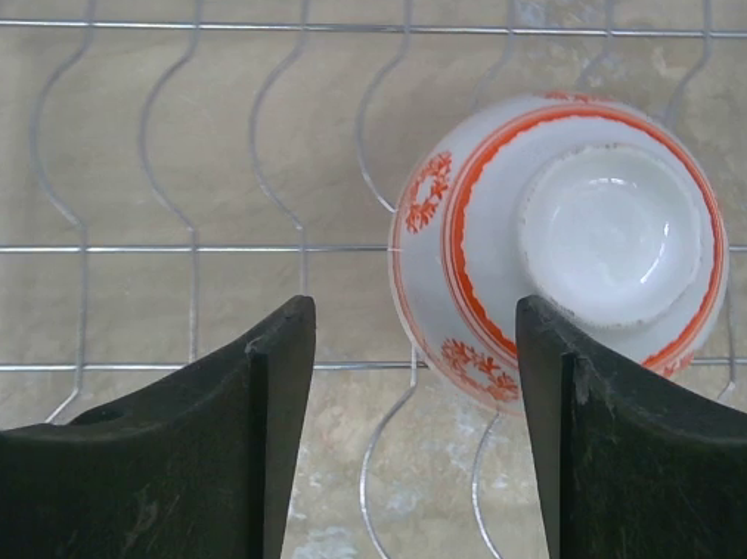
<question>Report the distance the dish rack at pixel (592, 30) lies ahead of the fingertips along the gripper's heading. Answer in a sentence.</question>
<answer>The fingertips would draw level with the dish rack at pixel (592, 30) after a forward move of 16.4 centimeters.</answer>
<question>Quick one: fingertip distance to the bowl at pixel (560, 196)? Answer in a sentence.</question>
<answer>The bowl at pixel (560, 196) is located 4.6 centimeters from the end effector's fingertips.</answer>
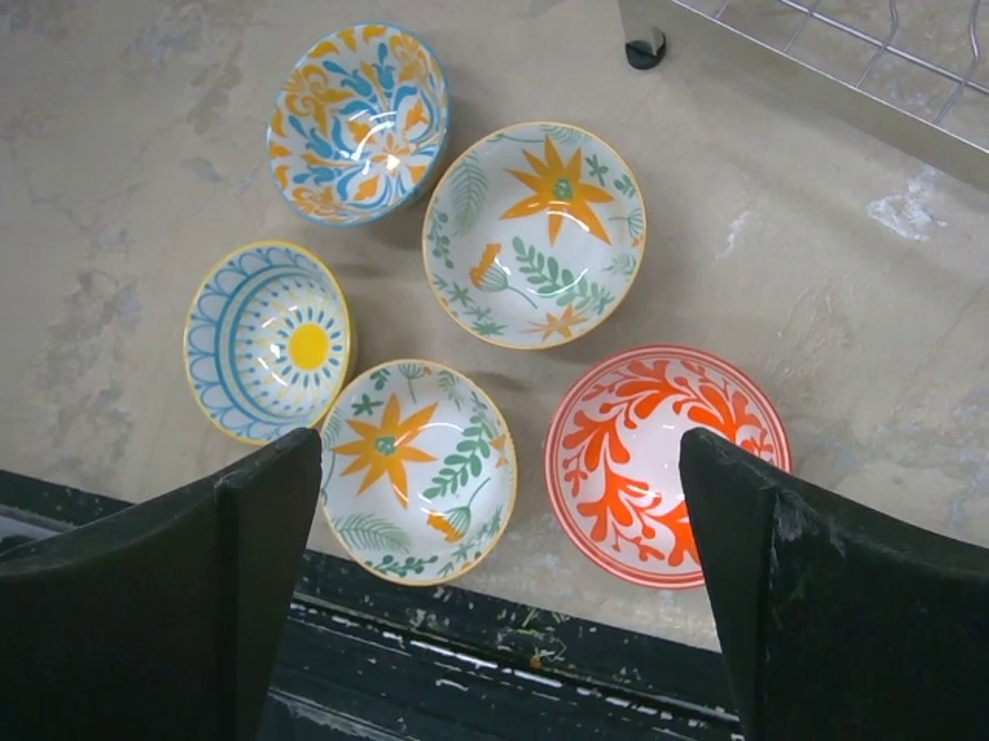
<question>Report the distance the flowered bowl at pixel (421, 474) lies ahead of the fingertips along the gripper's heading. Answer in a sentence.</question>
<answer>The fingertips would draw level with the flowered bowl at pixel (421, 474) after a forward move of 10.7 centimeters.</answer>
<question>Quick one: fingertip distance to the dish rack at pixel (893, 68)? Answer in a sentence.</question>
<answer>The dish rack at pixel (893, 68) is located 32.0 centimeters from the end effector's fingertips.</answer>
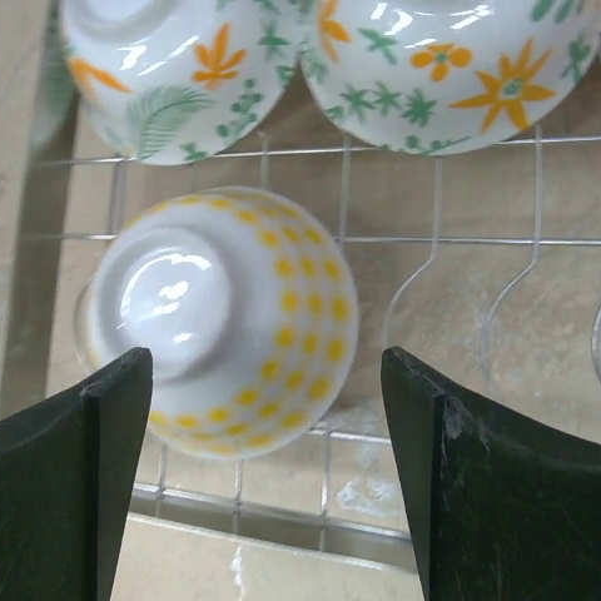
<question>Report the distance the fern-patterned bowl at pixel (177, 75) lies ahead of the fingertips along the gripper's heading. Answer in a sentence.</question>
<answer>The fingertips would draw level with the fern-patterned bowl at pixel (177, 75) after a forward move of 11.6 centimeters.</answer>
